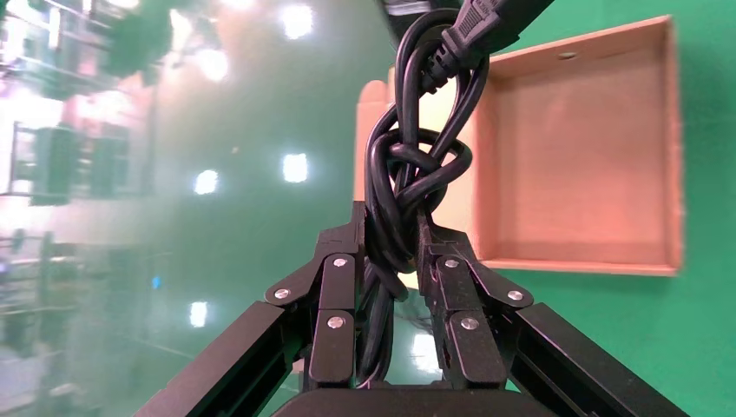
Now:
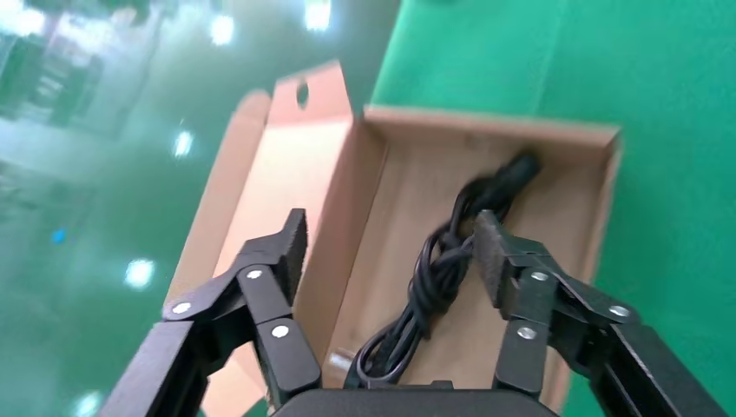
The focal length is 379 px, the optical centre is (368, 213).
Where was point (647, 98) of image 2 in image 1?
out of view
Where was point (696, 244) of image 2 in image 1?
out of view
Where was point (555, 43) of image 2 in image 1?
out of view
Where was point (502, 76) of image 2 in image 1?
[566, 5]
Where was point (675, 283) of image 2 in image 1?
out of view
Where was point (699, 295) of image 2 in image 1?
out of view
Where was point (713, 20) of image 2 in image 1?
out of view
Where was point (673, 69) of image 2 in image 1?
out of view
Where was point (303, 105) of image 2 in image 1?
hidden
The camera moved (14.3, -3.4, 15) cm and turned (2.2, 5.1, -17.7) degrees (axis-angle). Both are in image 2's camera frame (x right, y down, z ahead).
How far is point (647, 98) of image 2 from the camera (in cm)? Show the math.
Same point in image 1: out of view, so can't triangulate
Estimated depth ≈ 27.8 cm
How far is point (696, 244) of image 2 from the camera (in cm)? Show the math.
Same point in image 1: out of view, so can't triangulate
Estimated depth ≈ 23.8 cm
